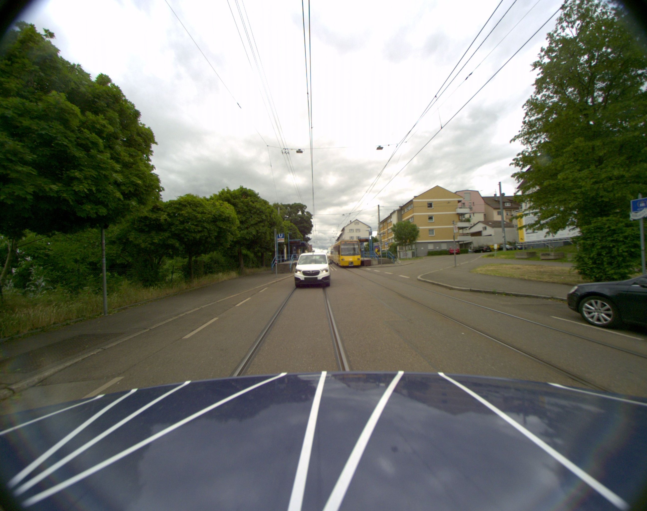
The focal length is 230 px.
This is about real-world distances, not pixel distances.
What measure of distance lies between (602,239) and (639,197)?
1955 mm

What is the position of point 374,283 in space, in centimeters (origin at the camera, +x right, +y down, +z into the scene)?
(297, 150, 1363)

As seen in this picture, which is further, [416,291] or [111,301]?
[416,291]

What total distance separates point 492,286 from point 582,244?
322cm

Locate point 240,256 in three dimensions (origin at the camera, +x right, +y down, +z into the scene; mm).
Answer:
(-7480, -123, 20219)

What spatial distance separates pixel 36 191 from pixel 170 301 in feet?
20.8

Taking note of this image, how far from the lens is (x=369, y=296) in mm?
9411

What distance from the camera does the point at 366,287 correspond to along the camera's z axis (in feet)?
39.7

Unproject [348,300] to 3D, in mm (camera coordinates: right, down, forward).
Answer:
(915, 1620, 8747)

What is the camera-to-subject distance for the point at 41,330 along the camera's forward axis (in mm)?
5353

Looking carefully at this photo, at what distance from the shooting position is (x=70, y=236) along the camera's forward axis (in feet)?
16.4

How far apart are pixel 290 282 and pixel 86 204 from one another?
11.4 meters

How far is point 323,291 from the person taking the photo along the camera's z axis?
11.2 meters

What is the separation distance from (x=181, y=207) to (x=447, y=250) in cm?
4668

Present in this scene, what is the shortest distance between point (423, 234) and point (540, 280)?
1427 inches

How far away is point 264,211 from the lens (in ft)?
58.4

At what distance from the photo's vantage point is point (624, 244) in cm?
729

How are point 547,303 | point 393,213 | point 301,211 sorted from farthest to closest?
point 301,211, point 393,213, point 547,303

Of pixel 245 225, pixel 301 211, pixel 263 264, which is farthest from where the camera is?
pixel 301 211

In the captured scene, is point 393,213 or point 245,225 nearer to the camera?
point 245,225

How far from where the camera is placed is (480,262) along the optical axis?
24082 millimetres

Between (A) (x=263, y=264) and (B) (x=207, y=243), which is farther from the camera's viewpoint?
(A) (x=263, y=264)

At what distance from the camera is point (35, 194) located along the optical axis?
12.2 feet
